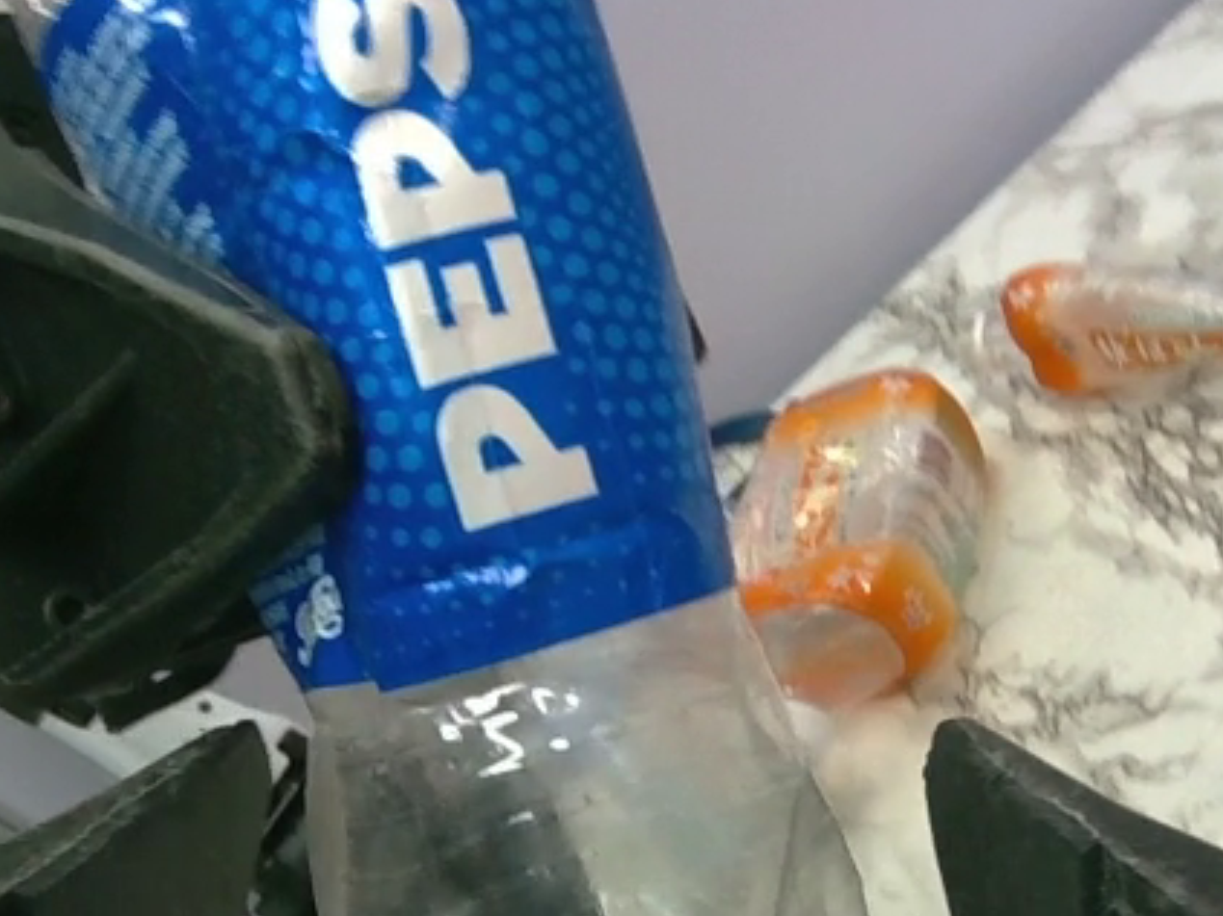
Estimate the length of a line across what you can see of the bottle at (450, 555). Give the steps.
Real size ≈ 4.9 cm
Edges: (263, 614), (710, 475)
Apparent size = √((710 - 263)² + (614 - 475)²) = 468 px
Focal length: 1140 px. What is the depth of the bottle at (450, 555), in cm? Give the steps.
Distance = focal length · real size / apparent size = 1140 · 4.9 / 468 = 11.9 cm
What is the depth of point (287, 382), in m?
0.095
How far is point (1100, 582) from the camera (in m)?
0.453
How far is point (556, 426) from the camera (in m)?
0.104
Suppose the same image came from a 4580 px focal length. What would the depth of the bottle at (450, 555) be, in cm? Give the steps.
Distance = focal length · real size / apparent size = 4580 · 4.9 / 468 = 48.0 cm
